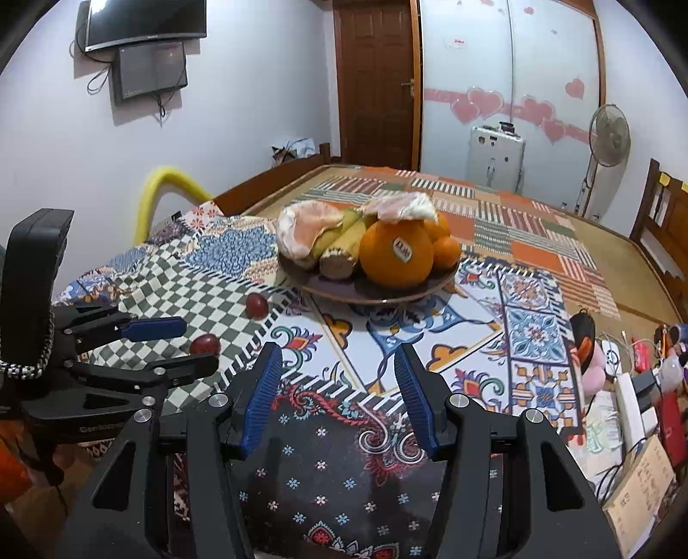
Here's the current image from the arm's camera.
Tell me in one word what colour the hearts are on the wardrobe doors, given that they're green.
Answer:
Pink
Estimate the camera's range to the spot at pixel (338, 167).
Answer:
1.305 m
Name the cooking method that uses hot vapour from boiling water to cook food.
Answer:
Steaming
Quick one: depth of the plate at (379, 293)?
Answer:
0.231 m
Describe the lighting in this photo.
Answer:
The room is brightly and fairly evenly lit.
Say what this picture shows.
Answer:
A robot's black and blue grippers face a patterned cloth with a plate of fruit on it, in a room with a wooden door, a standing fan and heart-decorated wardrobe doors.
